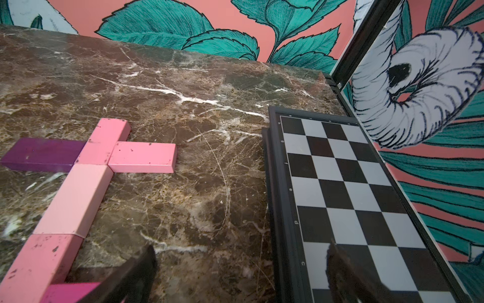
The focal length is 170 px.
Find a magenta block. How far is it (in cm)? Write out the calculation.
Pixel: (46, 158)
Endpoints: (41, 171), (43, 138)
Apparent span = sqrt((43 - 41)^2 + (171 - 138)^2) = 33 px
Real span ≈ 3.2 cm
Depth = focal length * real span / apparent span = 170 * 3.2 / 33 = 16.5 cm
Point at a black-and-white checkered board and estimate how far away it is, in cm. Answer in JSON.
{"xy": [350, 208], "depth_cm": 15.5}
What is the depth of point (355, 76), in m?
0.403
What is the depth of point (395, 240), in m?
0.145
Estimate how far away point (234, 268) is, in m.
0.147
